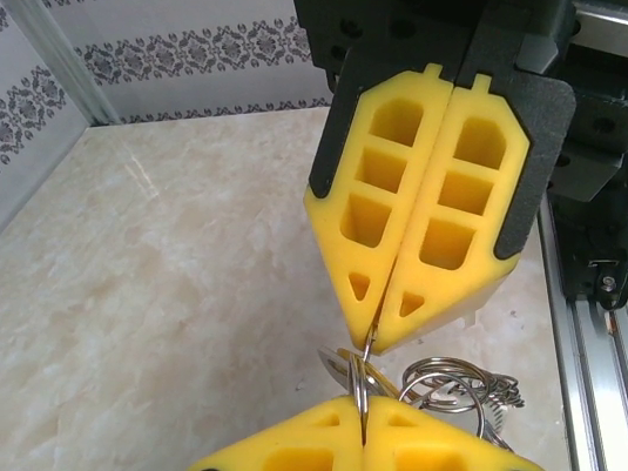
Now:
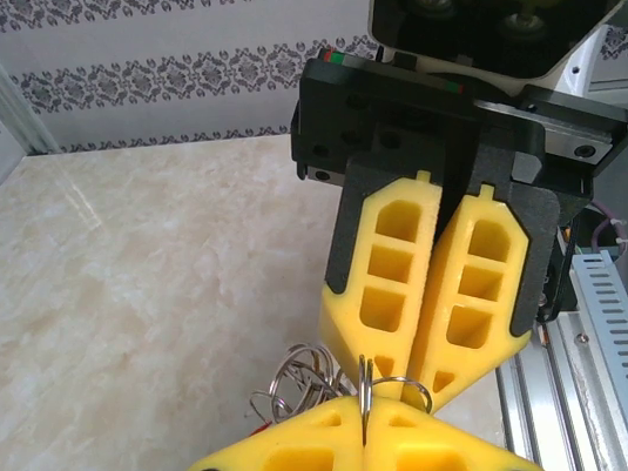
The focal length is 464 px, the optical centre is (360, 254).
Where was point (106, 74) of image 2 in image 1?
[163, 45]
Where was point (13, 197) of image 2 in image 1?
[77, 167]
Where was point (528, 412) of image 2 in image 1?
[592, 405]
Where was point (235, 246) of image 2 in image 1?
[288, 218]
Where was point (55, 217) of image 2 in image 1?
[116, 187]
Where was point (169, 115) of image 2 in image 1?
[224, 86]
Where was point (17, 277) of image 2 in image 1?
[81, 244]
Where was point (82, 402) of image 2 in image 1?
[141, 366]
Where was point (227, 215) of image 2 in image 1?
[280, 187]
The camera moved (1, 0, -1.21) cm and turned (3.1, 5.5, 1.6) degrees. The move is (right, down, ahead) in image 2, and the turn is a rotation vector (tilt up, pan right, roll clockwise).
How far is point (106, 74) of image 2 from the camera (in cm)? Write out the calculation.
In image 1: (163, 45)
Lens distortion: small
Corrected for the turn = (163, 45) rotated by (-3.1, -5.5, -1.6) degrees = (108, 72)
Disparity in x = 108 - 106 = 2 px, too small to triangulate
Depth by eye ~ 72.6 cm
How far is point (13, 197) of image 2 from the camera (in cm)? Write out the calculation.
In image 1: (77, 167)
Lens distortion: small
Corrected for the turn = (77, 167) rotated by (-3.1, -5.5, -1.6) degrees = (13, 197)
Disparity in x = 13 - 13 = 0 px, too small to triangulate
Depth by eye ~ 68.4 cm
